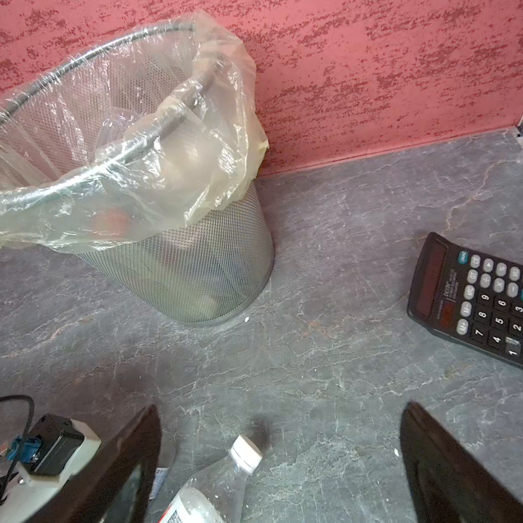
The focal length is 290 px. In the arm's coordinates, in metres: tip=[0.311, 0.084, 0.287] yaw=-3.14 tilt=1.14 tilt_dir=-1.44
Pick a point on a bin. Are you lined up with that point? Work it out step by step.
Bin: pixel (207, 272)
Where the gripper would land if lowered vertically: (344, 470)
Offset right in the picture ≈ -0.121 m
Offset up in the picture ≈ 0.174 m
Picture right, in the arm's axes = (cos(yaw), sin(yaw)) = (cos(-3.14), sin(-3.14)) = (-1.000, -0.002)
Picture up, in the arm's axes = (-sin(yaw), cos(yaw)) = (0.002, -1.000)
Move = offset right × picture right + offset up × picture up = -0.121 × (-1.000, -0.002) + 0.174 × (0.002, -1.000) = (0.121, -0.174) m
New position = tip + move = (0.311, 0.084) + (0.121, -0.174) = (0.432, -0.090) m
Length of the move = √(0.121² + (-0.174)²) = 0.212 m
Lined up (within 0.02 m)? 0.212 ≥ 0.02, so no
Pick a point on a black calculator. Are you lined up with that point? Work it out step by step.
Black calculator: pixel (483, 303)
Where the gripper would land if lowered vertically: (344, 470)
Offset right in the picture ≈ 0.180 m
Offset up in the picture ≈ 0.145 m
Picture right, in the arm's axes = (cos(yaw), sin(yaw)) = (cos(-3.14), sin(-3.14)) = (-1.000, -0.002)
Picture up, in the arm's axes = (-sin(yaw), cos(yaw)) = (0.002, -1.000)
Move = offset right × picture right + offset up × picture up = 0.180 × (-1.000, -0.002) + 0.145 × (0.002, -1.000) = (-0.180, -0.145) m
New position = tip + move = (0.311, 0.084) + (-0.180, -0.145) = (0.131, -0.061) m
Length of the move = √((-0.180)² + (-0.145)²) = 0.231 m
Lined up (within 0.02 m)? 0.231 ≥ 0.02, so no
